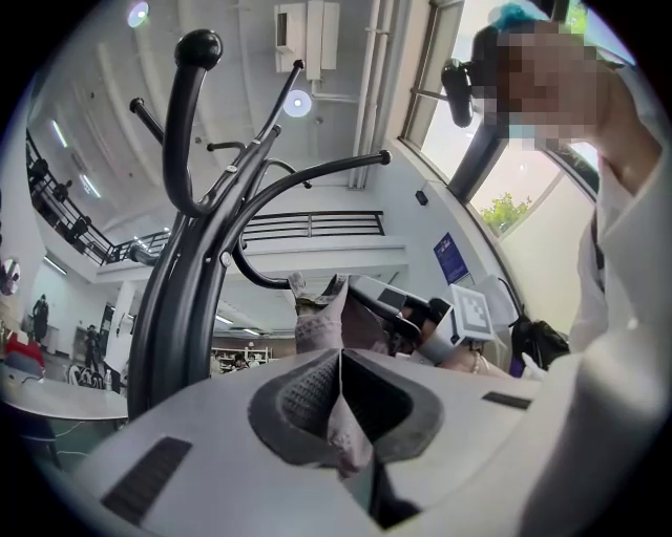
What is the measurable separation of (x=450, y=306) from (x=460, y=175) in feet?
6.602

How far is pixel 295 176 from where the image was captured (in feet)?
0.567

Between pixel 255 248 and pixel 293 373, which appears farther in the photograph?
pixel 255 248

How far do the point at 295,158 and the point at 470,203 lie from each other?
170.42 inches

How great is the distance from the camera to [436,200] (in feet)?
5.031

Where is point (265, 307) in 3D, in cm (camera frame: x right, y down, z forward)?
(-200.6, 105.5, 401.0)

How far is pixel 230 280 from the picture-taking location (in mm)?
2176

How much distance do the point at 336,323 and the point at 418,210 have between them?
2205mm

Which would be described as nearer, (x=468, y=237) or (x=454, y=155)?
(x=468, y=237)

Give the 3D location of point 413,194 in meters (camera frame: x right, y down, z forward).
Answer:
(1.029, -1.040, 1.971)

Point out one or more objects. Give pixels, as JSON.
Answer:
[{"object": "fabric", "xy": [341, 421]}]

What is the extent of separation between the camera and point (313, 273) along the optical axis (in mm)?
2244

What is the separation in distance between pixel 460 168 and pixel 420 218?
77.3 cm

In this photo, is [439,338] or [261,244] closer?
[439,338]

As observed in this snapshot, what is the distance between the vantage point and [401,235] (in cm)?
244.0

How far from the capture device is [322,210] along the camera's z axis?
10.435 ft

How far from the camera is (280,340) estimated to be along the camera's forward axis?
18.148 ft

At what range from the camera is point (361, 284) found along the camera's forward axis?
0.193 meters
